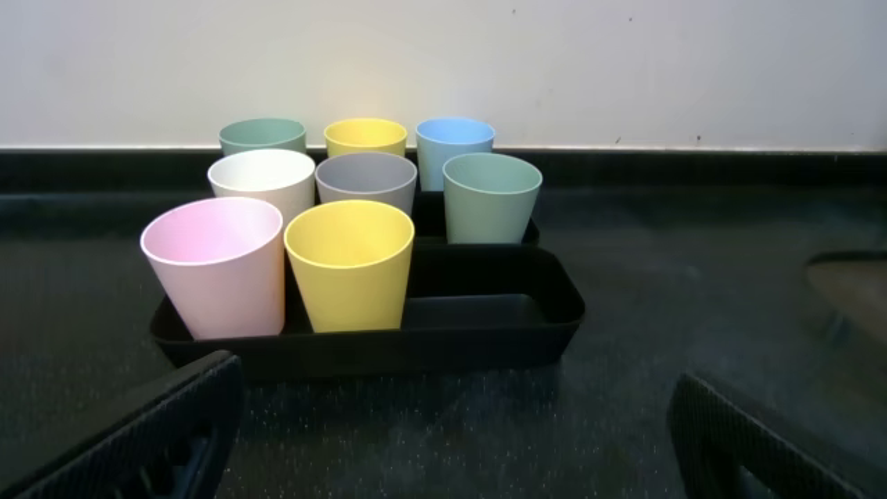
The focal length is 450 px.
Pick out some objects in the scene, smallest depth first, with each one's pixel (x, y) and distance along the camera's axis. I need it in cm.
1. pink cup: [219, 262], 22.5 cm
2. yellow cup: [349, 259], 30.2 cm
3. gray cup: [489, 198], 31.7 cm
4. black plastic tray: [467, 307], 33.7 cm
5. white cup: [284, 179], 35.1 cm
6. gray cup: [387, 178], 36.2 cm
7. black plastic tray: [427, 211], 40.2 cm
8. yellow cup: [362, 135], 42.9 cm
9. green cup: [279, 133], 43.5 cm
10. blue cup: [440, 140], 44.6 cm

